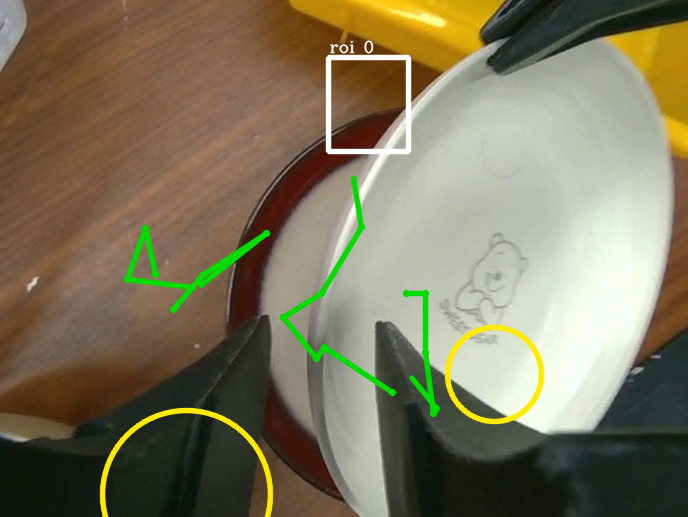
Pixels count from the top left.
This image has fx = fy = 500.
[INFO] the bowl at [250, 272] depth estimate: 234 millimeters
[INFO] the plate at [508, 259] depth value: 212 millimeters
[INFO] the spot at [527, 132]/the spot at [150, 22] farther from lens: the spot at [150, 22]
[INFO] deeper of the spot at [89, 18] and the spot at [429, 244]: the spot at [89, 18]
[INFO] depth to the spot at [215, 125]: 270 millimeters
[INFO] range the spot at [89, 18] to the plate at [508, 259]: 243 millimeters
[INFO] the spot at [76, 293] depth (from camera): 259 millimeters
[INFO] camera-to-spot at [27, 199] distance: 255 millimeters
